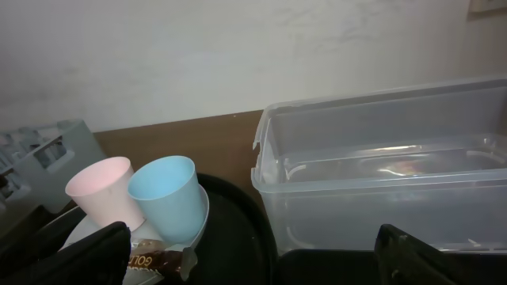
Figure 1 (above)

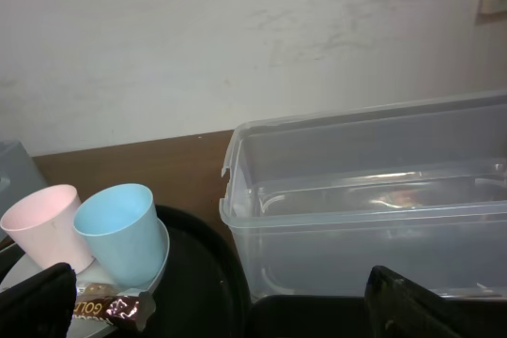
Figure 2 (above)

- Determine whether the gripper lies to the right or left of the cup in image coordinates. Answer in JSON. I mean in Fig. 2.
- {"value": "right"}
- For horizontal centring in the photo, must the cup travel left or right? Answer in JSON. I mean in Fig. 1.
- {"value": "right"}
